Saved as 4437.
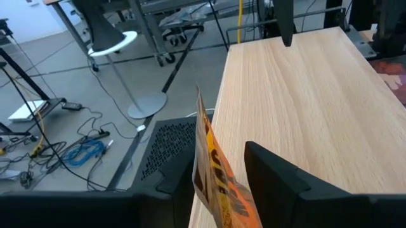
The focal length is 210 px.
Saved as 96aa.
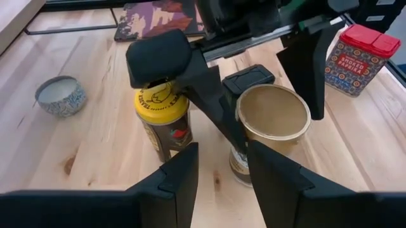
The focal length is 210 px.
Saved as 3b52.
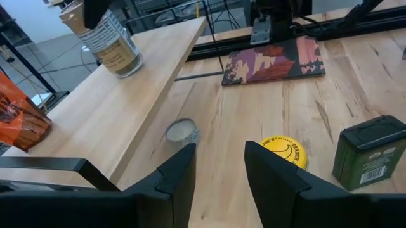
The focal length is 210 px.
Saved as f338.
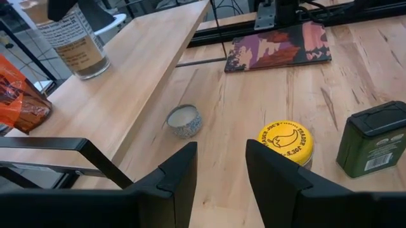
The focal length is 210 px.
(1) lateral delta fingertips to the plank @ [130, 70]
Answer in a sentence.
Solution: Compared with the fingertips, the plank @ [130, 70] sits off to the side by 4.6 inches to the left.
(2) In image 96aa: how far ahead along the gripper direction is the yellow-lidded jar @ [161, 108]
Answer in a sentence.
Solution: In the gripper's forward direction, the gap from the tips to the yellow-lidded jar @ [161, 108] measures 2.6 inches.
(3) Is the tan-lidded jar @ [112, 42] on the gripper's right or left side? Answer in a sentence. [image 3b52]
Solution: The side of the gripper that the tan-lidded jar @ [112, 42] is on is the left.
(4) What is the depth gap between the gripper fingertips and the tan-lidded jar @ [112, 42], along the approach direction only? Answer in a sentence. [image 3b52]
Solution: Projected onto the approach axis, the distance from the fingertips to the tan-lidded jar @ [112, 42] comes to 7.8 inches.
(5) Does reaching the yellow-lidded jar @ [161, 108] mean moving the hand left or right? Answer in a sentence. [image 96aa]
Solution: Relative to the gripper, the yellow-lidded jar @ [161, 108] is on the left.
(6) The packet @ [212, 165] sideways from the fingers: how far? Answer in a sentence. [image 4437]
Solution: Lining my fingers up with the packet @ [212, 165] takes a sideways move of 0.2 inches to the left.
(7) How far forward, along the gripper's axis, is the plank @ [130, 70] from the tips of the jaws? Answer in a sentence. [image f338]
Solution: Measured along the approach axis, the fingertips are short of the plank @ [130, 70] by 7.8 inches.
